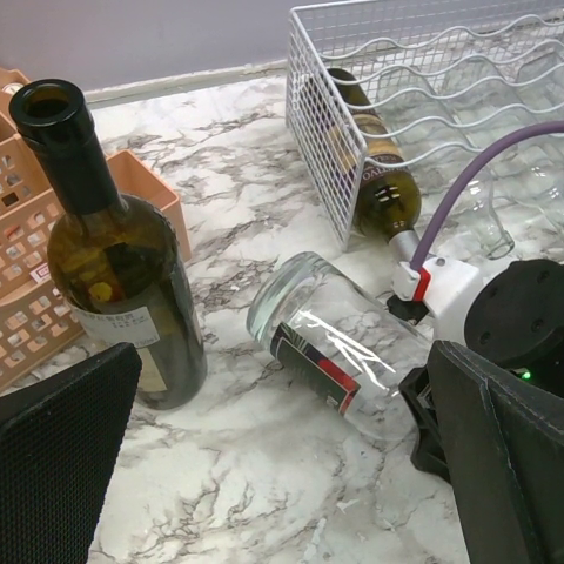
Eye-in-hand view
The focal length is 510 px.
Along the direction of approach, how far does the dark bottle at pixel <118, 270> lie ahead of the tips?
A. 0.05 metres B. 0.10 metres
-> B
left/right distance from the fingertips to the dark bottle at pixel <118, 270>
A. 0.09 metres to the right B. 0.09 metres to the left
-> B
